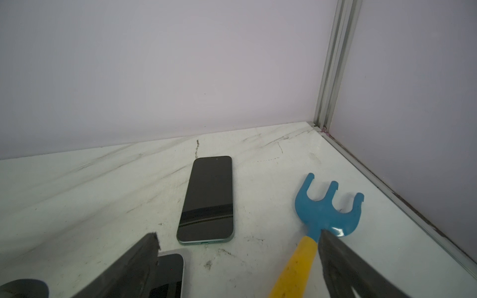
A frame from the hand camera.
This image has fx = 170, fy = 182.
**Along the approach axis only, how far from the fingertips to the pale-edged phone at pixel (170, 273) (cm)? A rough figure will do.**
3 cm.

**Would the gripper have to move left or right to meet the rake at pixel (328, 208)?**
Right.

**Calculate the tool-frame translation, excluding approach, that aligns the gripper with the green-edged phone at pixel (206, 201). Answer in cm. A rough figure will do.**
Left by 4 cm, down by 9 cm.

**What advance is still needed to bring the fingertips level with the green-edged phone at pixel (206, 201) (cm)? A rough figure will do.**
12 cm.

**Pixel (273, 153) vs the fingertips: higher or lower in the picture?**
Higher.

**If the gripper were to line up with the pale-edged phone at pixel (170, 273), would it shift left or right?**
Left.

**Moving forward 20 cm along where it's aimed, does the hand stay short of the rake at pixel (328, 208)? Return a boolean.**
False

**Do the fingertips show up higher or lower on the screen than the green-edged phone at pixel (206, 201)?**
Lower.

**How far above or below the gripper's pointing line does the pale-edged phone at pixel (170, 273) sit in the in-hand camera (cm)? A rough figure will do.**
Down by 10 cm.

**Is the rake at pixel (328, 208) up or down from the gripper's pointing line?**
Down.

